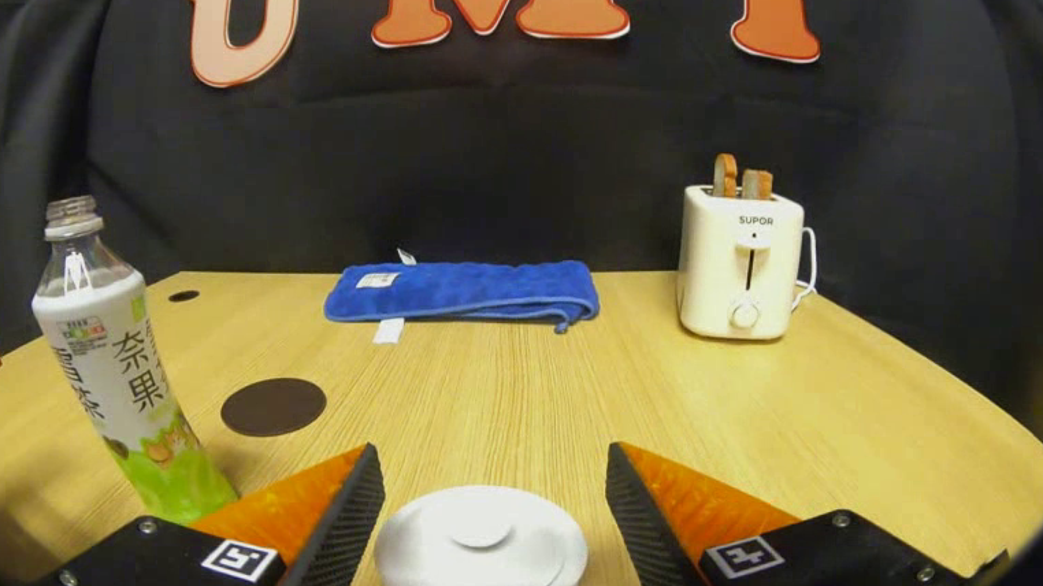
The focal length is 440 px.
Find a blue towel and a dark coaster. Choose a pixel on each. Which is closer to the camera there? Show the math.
Blue towel: at (385, 289), depth ≈ 56.8 cm
Dark coaster: at (275, 405), depth ≈ 32.3 cm
Comparison: 32.3 < 56.8
Closer to the camera: dark coaster
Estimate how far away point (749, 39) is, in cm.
52.3
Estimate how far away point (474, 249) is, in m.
0.719
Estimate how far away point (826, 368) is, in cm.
34.2
